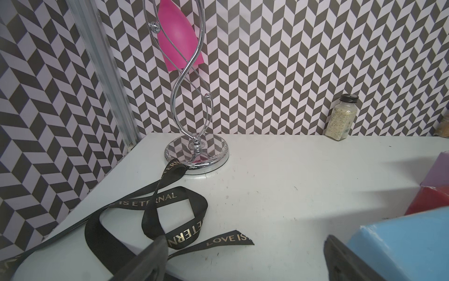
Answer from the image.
TCP to the stand located at 196,155 along tool axis = 242 millimetres
the stand located at 196,155 left-right offset = Left 81 millimetres
